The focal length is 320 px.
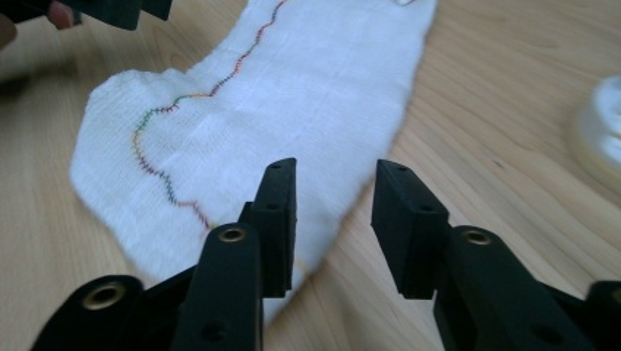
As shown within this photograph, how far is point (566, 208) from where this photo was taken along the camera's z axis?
0.483 feet

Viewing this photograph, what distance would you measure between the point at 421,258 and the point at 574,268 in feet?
0.338

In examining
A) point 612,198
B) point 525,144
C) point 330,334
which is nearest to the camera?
point 330,334

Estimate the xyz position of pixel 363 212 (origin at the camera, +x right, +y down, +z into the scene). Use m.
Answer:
(0.026, 0.018, 0.151)

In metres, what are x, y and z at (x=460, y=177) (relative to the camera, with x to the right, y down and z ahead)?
(0.076, 0.001, 0.160)

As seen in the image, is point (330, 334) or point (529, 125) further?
point (529, 125)

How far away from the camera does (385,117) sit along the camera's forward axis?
0.572 feet

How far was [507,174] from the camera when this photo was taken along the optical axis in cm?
16.0

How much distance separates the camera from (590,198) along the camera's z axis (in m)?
0.150

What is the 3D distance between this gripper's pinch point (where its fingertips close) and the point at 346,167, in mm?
43

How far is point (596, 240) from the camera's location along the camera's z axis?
5.42 inches

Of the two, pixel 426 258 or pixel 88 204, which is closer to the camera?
pixel 426 258

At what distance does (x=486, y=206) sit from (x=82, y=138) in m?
0.208

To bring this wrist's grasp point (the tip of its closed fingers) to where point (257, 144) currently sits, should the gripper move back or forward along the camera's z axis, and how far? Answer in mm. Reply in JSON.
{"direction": "forward", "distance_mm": 48}

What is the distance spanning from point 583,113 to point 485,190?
0.214 ft

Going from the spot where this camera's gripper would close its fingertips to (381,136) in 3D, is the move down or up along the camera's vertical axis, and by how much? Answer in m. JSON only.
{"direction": "up", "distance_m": 0.027}

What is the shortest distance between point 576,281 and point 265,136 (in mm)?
150

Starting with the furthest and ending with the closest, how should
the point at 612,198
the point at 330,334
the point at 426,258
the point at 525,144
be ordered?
1. the point at 525,144
2. the point at 612,198
3. the point at 330,334
4. the point at 426,258

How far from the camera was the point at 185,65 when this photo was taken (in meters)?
0.233

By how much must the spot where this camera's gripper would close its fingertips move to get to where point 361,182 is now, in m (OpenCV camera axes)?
(0.015, -0.003, 0.039)

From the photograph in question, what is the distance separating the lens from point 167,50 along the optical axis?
244mm

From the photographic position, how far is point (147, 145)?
16.0cm

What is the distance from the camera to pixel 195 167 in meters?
0.154

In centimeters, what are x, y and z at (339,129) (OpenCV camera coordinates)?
(1.5, -2.4, 16.9)

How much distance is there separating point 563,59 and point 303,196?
204 millimetres

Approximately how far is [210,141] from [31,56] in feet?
0.665
